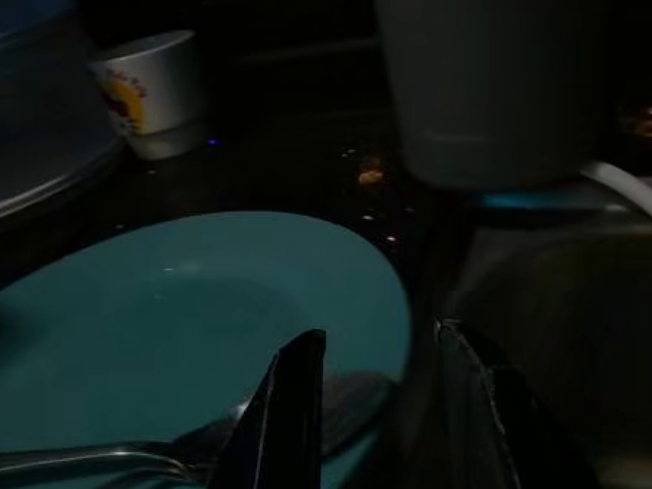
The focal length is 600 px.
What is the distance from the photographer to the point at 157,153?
0.471 metres

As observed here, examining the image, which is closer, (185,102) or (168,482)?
(168,482)

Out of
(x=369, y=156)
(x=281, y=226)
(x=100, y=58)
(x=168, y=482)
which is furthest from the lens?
(x=100, y=58)

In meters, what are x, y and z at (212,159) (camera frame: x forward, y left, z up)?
(0.449, 0.086, 0.064)

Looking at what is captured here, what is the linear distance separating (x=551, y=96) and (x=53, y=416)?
261 millimetres

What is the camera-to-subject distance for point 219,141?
1.579 feet

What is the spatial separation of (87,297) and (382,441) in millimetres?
180

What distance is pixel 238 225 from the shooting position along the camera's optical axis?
30.1 centimetres

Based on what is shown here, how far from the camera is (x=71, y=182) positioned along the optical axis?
0.436 meters

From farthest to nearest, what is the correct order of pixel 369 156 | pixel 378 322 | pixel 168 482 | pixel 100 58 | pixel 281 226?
pixel 100 58 → pixel 369 156 → pixel 281 226 → pixel 378 322 → pixel 168 482

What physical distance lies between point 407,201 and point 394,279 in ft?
0.341

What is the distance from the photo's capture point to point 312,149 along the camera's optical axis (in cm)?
42.5

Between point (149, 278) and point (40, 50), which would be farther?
point (40, 50)

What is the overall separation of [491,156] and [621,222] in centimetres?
8.4

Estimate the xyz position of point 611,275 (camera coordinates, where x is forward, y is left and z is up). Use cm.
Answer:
(32.0, -15.6, -1.7)

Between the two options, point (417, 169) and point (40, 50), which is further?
point (40, 50)

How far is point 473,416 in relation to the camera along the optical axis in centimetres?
8.7

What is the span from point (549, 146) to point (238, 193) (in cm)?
19.1

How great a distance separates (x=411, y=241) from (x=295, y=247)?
0.191 feet

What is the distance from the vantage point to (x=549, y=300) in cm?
32.2

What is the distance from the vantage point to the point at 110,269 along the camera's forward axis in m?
0.304

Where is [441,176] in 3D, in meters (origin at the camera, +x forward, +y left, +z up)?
(0.322, -0.062, 0.037)

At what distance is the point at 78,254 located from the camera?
31.2cm
